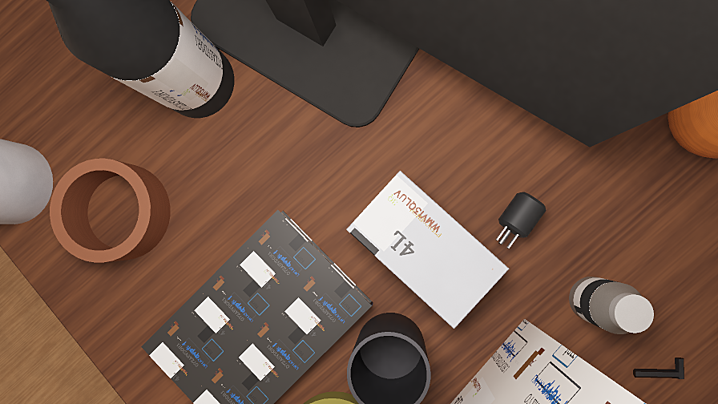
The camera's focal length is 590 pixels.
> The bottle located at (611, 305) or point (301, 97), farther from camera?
point (301, 97)
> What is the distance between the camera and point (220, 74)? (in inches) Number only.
21.9
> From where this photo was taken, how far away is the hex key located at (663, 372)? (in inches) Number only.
21.7
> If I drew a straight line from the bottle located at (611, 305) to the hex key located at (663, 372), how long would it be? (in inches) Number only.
5.3
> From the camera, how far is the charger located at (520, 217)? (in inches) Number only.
21.2
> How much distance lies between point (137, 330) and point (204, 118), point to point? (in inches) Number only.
8.9
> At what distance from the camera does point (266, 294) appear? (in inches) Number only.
22.2
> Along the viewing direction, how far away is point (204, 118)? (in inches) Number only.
23.7
